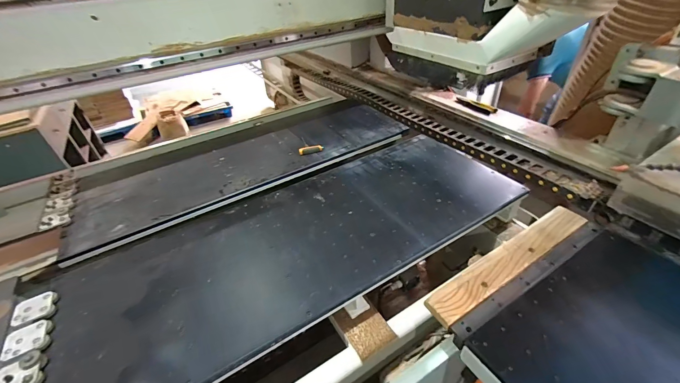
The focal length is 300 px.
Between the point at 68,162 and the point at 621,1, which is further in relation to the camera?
the point at 68,162

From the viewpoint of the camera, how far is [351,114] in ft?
4.574

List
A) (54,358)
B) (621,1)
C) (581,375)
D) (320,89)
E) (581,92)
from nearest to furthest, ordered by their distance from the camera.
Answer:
(581,375), (54,358), (621,1), (581,92), (320,89)

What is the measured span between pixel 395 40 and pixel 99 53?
3.274 feet

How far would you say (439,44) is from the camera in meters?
0.980

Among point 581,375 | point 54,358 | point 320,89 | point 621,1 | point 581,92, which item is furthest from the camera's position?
point 320,89

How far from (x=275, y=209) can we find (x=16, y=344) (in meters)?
0.577

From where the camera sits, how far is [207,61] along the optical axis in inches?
39.94

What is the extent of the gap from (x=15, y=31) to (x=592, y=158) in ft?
5.675

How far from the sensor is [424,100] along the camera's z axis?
147.0 centimetres

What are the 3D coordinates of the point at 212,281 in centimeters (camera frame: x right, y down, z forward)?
(-29.3, 20.7, 70.0)

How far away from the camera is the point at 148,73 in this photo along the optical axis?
955mm

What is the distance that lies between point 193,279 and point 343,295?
34.6 cm

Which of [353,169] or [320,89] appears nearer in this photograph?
[353,169]

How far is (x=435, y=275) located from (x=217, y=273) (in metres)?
0.750

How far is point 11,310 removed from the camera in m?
0.635

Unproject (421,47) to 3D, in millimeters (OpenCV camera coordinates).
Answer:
(281, -493, 1044)

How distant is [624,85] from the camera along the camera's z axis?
854mm

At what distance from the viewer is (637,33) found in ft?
3.019

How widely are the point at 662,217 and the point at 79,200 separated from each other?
153.6 centimetres

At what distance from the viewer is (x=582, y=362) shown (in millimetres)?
524

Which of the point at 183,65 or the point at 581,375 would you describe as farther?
the point at 183,65

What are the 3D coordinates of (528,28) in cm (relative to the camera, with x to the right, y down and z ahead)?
(47.1, -40.8, 76.3)
